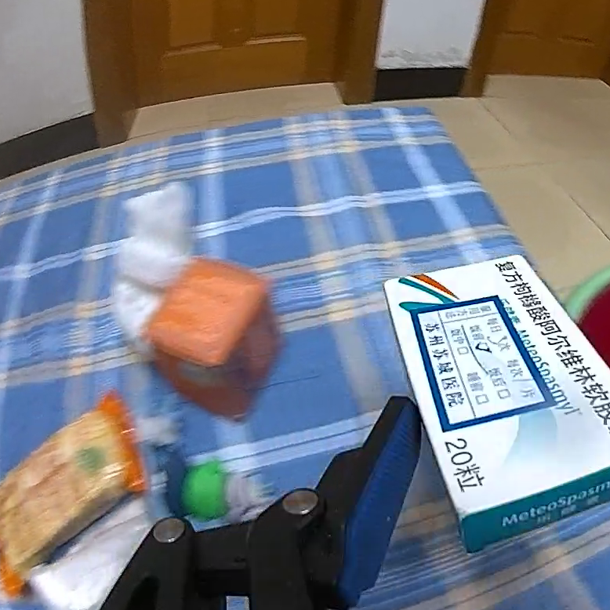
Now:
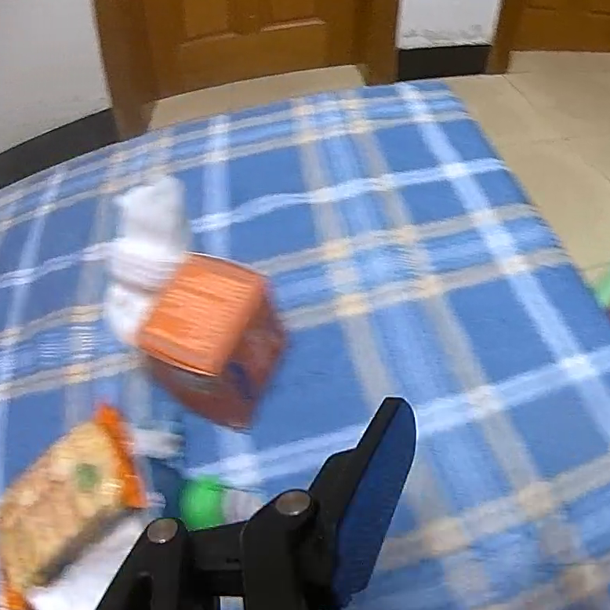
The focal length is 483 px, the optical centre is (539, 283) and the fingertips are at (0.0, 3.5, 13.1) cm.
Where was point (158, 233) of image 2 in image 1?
[165, 237]
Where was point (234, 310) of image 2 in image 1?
[237, 310]
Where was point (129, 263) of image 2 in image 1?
[137, 263]
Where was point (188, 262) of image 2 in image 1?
[194, 264]
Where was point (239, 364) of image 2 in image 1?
[239, 360]
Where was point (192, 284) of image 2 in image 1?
[199, 284]
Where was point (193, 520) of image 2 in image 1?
[196, 505]
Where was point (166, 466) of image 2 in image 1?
[168, 452]
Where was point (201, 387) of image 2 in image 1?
[204, 380]
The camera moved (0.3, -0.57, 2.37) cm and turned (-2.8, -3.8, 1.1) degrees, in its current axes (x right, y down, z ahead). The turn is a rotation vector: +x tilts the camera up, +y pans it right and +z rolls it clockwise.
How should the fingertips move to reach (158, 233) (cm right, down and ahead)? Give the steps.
Same point in image 1: (165, 237)
Lens distortion: too large to triangulate
Depth ≈ 15.4 cm
Right of the camera ≈ -15.9 cm
Down from the camera ≈ -2.1 cm
From the fingertips = (right, down, depth) − fingertips = (-15.9, -2.1, 15.4) − (0.0, 3.5, 13.1) = (-15.9, -5.6, 2.3) cm
Between the fingers? no
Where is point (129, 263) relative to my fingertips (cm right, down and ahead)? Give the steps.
Same point in image 1: (137, 263)
Lens distortion: too large to triangulate
Depth ≈ 14.5 cm
Right of the camera ≈ -16.8 cm
Down from the camera ≈ -0.8 cm
From the fingertips = (right, down, depth) − fingertips = (-16.8, -0.8, 14.5) − (0.0, 3.5, 13.1) = (-16.8, -4.3, 1.4) cm
Between the fingers? no
